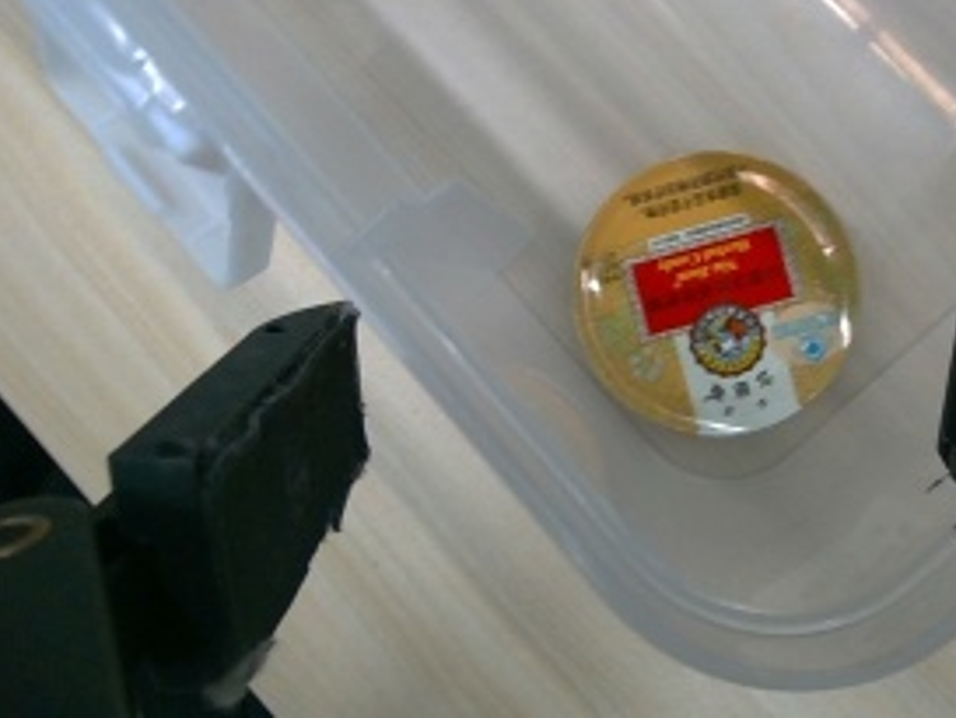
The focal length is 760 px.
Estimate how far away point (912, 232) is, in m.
0.207
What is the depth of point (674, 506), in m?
0.210
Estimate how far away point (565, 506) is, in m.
0.117
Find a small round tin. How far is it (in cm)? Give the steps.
Pixel: (719, 295)
Edges: (709, 436), (724, 156)
Size in pixels = √((724 - 709)² + (436 - 156)²) = 280 px
Real size ≈ 6.7 cm
Distance = focal length · real size / size in pixels = 760 · 6.7 / 280 = 18.2 cm
